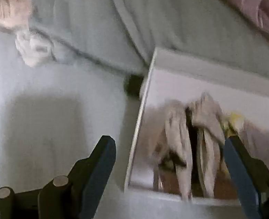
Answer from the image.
> Which is closer: the spot at pixel (x=262, y=198), the beige cloth at pixel (x=200, y=132)?
The spot at pixel (x=262, y=198)
> Which is closer: the spot at pixel (x=100, y=97), the spot at pixel (x=87, y=170)?
The spot at pixel (x=87, y=170)
> Which is closer: the spot at pixel (x=198, y=105), the spot at pixel (x=68, y=12)?
The spot at pixel (x=198, y=105)
> camera to the spot at pixel (x=62, y=143) distance pls
25.8 centimeters
